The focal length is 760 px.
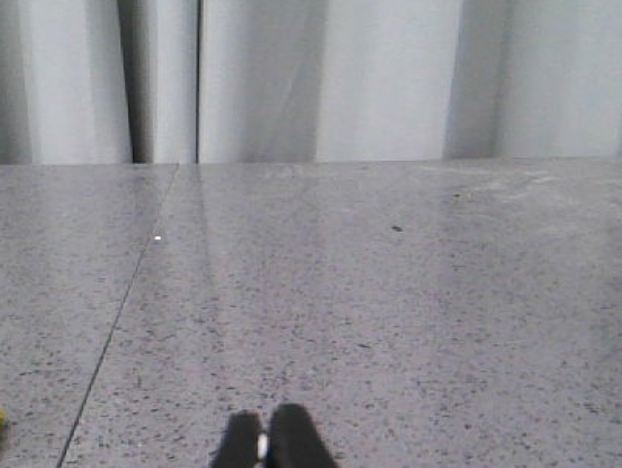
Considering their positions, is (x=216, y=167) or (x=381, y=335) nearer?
(x=381, y=335)

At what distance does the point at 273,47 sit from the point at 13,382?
1.459 ft

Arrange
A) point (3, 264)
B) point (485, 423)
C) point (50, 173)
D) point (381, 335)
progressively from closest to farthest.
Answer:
1. point (485, 423)
2. point (381, 335)
3. point (3, 264)
4. point (50, 173)

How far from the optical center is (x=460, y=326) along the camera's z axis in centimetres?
38.7

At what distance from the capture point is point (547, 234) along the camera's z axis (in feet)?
1.709

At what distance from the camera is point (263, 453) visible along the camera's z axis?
0.315 ft

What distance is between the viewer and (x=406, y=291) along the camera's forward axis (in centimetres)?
42.8

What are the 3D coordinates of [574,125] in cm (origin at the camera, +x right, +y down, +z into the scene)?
(24.2, -9.9, 72.7)

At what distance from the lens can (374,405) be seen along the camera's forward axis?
316mm

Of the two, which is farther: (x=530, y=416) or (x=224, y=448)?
(x=530, y=416)

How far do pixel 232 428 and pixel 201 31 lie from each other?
61.2cm

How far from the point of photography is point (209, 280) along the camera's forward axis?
43.8cm

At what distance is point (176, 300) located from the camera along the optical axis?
0.412 meters

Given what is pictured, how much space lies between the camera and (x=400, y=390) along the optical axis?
328mm

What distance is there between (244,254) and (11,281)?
0.141 meters

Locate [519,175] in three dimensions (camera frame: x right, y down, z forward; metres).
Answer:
(0.177, -0.050, 0.665)

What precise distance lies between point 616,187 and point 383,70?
8.68 inches

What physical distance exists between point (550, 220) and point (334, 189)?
167 mm

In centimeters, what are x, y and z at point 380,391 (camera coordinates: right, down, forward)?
(3.0, 6.7, 32.6)

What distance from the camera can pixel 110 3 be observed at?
0.655 meters

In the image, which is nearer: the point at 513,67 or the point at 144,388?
the point at 144,388

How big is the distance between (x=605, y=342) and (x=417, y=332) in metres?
0.088

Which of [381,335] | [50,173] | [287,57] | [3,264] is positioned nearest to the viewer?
[381,335]
